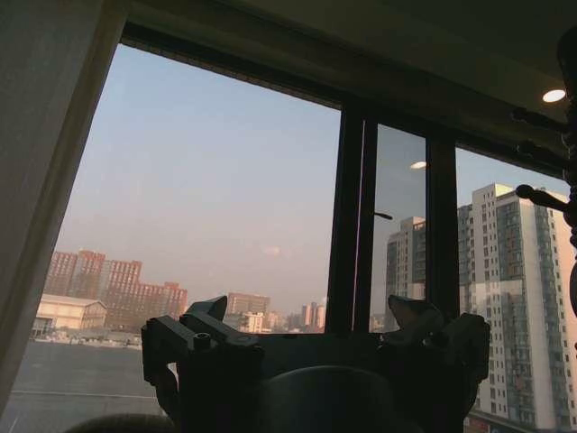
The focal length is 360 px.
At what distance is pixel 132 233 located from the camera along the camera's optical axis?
97.6 cm

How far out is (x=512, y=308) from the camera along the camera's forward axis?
134.0cm

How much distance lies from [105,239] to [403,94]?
42.88 inches

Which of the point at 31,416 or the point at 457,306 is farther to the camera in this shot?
the point at 457,306

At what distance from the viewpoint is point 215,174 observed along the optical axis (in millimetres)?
1083

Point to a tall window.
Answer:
(271, 199)

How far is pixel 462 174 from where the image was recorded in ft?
4.536

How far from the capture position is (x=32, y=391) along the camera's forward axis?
2.833ft

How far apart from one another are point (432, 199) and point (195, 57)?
0.961 m

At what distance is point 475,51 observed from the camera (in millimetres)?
1053

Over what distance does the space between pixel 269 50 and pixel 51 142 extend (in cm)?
76.7

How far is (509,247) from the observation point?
1.385m

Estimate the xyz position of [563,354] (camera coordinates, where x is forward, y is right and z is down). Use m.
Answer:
(1.372, 1.068, 0.518)

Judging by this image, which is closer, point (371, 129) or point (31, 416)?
point (31, 416)

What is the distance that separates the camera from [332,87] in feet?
4.181

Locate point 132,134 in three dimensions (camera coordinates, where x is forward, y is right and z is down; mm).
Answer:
(1032, -457, -253)

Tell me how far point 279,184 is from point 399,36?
578 mm
